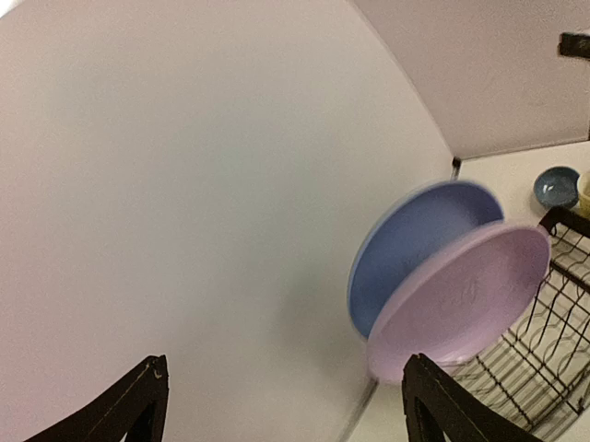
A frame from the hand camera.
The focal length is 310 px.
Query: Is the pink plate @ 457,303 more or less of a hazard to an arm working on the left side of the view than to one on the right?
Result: less
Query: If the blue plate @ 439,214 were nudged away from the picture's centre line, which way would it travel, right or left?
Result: right
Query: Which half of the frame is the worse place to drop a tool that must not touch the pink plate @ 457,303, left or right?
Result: right
